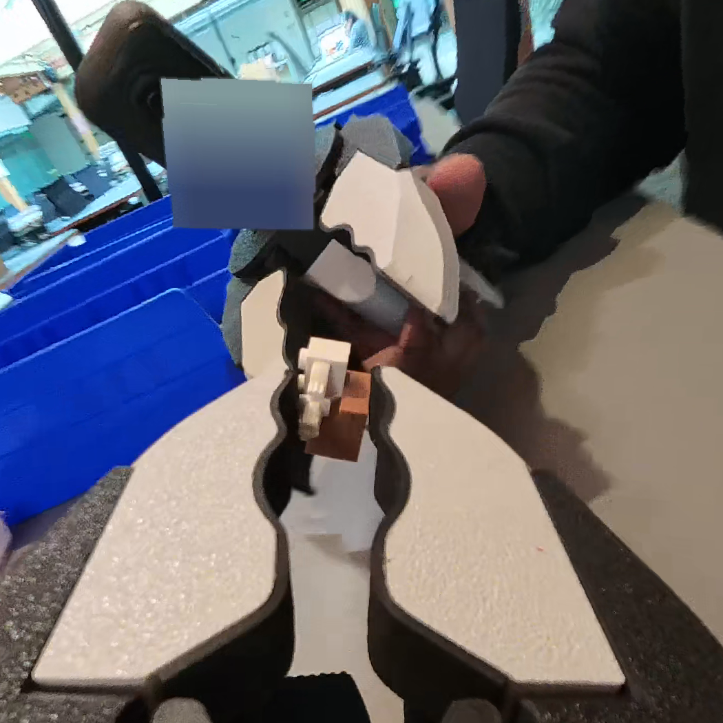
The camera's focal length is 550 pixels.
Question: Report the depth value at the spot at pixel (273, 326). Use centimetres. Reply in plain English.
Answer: From where the picture was taken, the spot at pixel (273, 326) is about 19.4 cm away.

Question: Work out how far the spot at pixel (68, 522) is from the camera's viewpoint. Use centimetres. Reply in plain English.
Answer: The range from the camera to the spot at pixel (68, 522) is 7.8 cm.

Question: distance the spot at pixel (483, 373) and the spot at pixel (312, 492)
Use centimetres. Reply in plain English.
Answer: A straight line from the spot at pixel (483, 373) to the spot at pixel (312, 492) would be 11.6 cm long.

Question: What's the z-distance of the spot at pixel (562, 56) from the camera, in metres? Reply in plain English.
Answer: The spot at pixel (562, 56) sits 0.391 m from the camera.

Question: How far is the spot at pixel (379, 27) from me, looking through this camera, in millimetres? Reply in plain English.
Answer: The spot at pixel (379, 27) has a depth from the camera of 5186 mm.

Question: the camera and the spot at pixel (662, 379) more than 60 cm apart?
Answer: no

